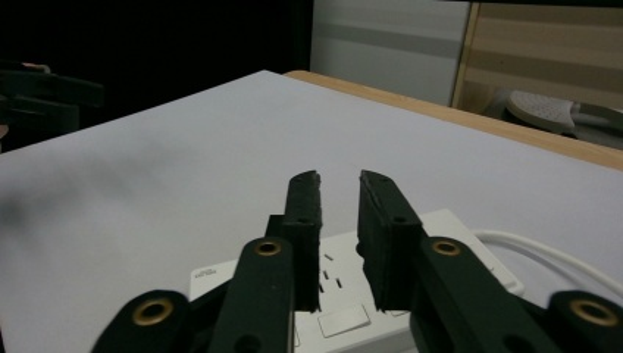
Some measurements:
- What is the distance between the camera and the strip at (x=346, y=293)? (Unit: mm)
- 207 mm
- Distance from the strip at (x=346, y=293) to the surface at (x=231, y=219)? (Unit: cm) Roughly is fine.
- 14 cm
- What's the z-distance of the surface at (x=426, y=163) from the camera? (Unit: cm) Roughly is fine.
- 37 cm
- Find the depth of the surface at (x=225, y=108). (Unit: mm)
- 536 mm
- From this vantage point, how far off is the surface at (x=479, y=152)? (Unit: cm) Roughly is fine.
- 38 cm
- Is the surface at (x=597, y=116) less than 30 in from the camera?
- nope
